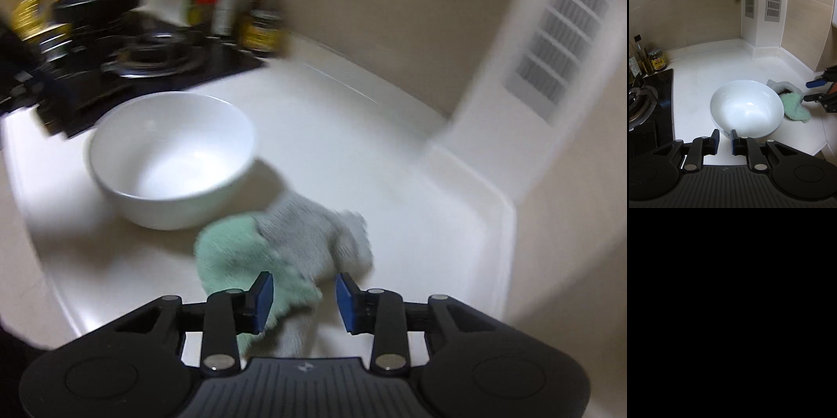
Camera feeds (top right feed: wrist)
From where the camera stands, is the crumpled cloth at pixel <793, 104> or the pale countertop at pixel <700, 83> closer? The crumpled cloth is closer.
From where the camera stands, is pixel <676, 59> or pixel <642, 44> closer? Pixel <642, 44> is closer.
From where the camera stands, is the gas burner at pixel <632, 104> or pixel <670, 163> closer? Pixel <670, 163> is closer.
